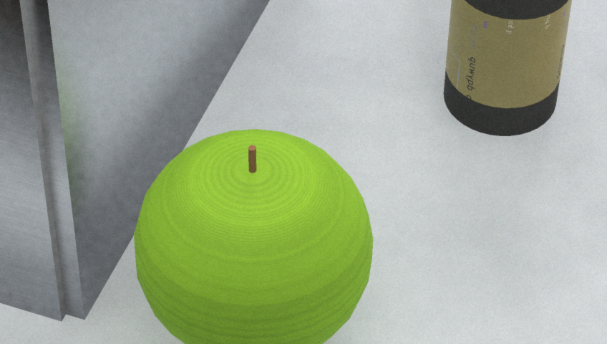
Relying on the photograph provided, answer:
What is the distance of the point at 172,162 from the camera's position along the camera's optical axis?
0.62 metres

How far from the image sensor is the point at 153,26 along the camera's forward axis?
2.091ft

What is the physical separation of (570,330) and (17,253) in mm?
192

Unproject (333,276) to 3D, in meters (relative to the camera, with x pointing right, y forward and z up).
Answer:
(0.010, 0.595, -0.033)

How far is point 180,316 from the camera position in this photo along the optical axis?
0.60 metres

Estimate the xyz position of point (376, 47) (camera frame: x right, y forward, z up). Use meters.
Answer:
(0.029, 0.747, 0.050)

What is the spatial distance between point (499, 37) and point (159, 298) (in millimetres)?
165

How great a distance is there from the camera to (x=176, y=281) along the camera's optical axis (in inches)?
23.36

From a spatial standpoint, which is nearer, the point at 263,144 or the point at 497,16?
the point at 263,144

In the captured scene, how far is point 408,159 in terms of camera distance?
2.309 feet

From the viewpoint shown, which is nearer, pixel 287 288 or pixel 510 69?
pixel 287 288

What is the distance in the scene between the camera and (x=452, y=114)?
720 millimetres

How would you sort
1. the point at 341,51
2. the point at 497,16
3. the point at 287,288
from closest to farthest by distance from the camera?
1. the point at 287,288
2. the point at 497,16
3. the point at 341,51

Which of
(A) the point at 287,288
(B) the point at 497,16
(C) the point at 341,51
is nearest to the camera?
(A) the point at 287,288

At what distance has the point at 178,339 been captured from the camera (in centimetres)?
62.0

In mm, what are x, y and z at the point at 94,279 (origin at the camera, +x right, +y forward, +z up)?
(-72, 646, -37)

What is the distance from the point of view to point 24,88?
568 mm

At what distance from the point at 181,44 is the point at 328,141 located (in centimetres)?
7.4

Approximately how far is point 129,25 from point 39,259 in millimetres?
85

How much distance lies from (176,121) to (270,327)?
0.12 metres

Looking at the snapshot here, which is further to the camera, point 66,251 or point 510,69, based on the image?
point 510,69

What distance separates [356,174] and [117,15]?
0.14 meters

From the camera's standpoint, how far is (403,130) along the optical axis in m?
0.71
